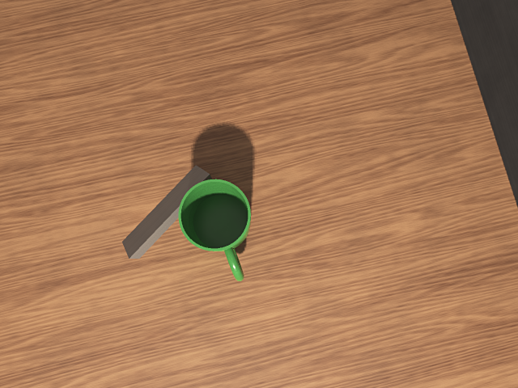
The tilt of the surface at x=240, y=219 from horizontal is 0 deg.
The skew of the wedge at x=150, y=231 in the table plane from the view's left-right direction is 48 deg.
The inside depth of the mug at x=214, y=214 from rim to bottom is 9 cm.
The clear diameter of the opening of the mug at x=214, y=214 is 7 cm.
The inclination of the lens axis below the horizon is 82 deg.
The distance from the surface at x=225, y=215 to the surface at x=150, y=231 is 9 cm.
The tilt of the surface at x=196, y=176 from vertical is 34 deg.
